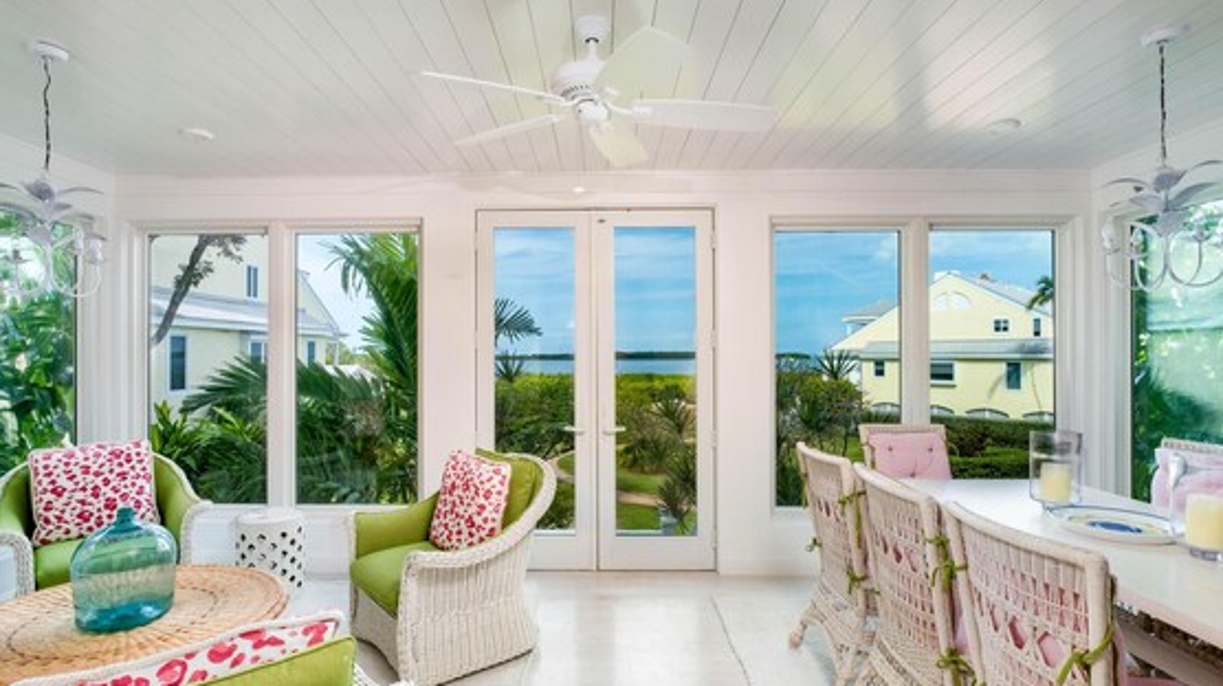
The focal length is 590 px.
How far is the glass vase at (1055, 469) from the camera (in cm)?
230.3
